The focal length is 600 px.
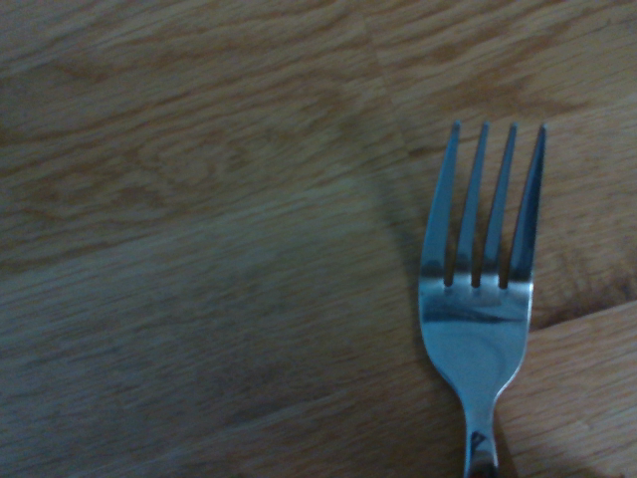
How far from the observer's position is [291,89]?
0.154 meters

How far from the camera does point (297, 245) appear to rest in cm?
14.9

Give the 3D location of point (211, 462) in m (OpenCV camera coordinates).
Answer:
(-0.025, 0.054, 0.143)

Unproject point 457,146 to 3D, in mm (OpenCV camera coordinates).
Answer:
(34, -22, 151)

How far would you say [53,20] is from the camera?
0.508 feet

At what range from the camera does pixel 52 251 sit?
14.8cm

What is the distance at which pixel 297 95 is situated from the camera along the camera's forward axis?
0.154 meters

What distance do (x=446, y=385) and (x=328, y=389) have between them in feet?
0.092

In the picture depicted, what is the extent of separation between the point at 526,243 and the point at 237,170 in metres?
0.073

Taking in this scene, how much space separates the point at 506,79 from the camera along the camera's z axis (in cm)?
15.5

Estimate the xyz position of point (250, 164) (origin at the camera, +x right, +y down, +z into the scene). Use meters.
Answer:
(-0.017, -0.017, 0.151)

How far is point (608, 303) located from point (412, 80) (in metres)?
0.073

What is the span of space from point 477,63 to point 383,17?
2.7cm

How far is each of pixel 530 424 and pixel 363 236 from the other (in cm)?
5.9

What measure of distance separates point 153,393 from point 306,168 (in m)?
0.066

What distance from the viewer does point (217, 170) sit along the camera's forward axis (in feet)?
0.495

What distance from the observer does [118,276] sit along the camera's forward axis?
0.484 feet

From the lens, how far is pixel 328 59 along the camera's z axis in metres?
0.155
